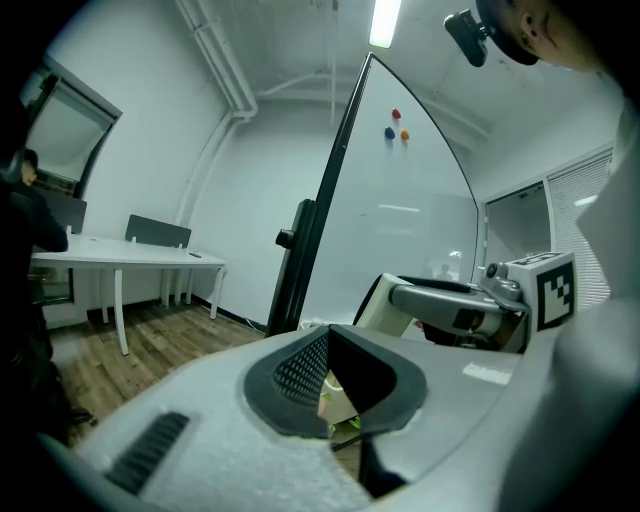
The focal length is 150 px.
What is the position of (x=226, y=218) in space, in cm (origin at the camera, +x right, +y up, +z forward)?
(-120.3, 42.7, 165.9)

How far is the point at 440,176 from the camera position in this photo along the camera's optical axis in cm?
40.3

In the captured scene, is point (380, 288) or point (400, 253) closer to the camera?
point (380, 288)

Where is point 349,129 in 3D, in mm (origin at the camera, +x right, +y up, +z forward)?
(45, 217, 220)

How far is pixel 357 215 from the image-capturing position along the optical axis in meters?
0.240

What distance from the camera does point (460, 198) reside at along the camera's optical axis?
1.756 ft

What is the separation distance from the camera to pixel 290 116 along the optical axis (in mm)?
1694

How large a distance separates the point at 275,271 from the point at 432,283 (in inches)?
65.41

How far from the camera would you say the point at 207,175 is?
1.588 metres

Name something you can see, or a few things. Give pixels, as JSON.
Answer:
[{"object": "box", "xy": [339, 403]}]

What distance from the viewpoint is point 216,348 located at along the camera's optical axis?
112.8 centimetres

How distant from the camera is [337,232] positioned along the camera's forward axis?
0.225 m

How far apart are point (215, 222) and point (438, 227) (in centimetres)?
215.5

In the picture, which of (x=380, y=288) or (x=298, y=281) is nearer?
(x=380, y=288)

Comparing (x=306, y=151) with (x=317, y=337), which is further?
(x=306, y=151)

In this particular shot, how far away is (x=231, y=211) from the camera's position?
1661 millimetres

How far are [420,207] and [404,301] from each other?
1.019 feet

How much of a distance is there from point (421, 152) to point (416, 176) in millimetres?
104
